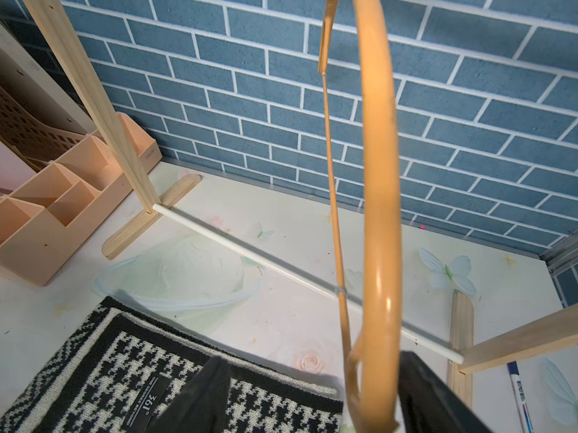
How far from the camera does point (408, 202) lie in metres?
0.511

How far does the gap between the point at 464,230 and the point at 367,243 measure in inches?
23.18

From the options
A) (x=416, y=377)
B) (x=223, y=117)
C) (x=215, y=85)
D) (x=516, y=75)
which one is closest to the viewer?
(x=416, y=377)

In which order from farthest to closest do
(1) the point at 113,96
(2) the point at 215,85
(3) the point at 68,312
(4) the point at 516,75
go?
(1) the point at 113,96
(2) the point at 215,85
(3) the point at 68,312
(4) the point at 516,75

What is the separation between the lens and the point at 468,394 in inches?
12.65

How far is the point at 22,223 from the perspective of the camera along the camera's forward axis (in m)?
0.412

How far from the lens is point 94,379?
32.0cm

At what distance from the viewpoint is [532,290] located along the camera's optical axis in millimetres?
430

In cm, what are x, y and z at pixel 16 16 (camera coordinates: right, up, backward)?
(-49.1, 33.8, -49.5)

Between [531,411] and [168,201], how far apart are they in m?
0.694

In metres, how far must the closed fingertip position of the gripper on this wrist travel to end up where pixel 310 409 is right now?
0.269

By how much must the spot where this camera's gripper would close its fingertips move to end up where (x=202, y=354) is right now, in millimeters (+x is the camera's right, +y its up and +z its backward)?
(-124, -124, -245)

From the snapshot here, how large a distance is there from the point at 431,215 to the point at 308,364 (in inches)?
15.25

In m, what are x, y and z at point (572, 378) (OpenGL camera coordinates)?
(0.448, -0.238, -0.342)

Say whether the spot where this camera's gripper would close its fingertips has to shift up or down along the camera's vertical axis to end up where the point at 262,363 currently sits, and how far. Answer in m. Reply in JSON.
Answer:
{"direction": "down", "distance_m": 0.147}

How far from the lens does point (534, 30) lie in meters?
0.274

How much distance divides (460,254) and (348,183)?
0.878ft

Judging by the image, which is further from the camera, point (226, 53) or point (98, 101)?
point (226, 53)

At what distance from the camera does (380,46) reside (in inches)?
2.75

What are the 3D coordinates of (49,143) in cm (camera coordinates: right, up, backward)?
(-49.7, 14.1, -55.3)

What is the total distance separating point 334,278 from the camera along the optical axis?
43.8 centimetres

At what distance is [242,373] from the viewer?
32.5 centimetres

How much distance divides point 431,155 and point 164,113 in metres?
0.553

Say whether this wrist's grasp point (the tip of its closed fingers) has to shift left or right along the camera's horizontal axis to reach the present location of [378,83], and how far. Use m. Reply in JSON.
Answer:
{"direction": "right", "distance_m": 0.017}

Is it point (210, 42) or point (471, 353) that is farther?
point (210, 42)

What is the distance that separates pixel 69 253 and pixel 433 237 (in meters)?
0.685

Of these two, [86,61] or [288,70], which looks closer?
[86,61]
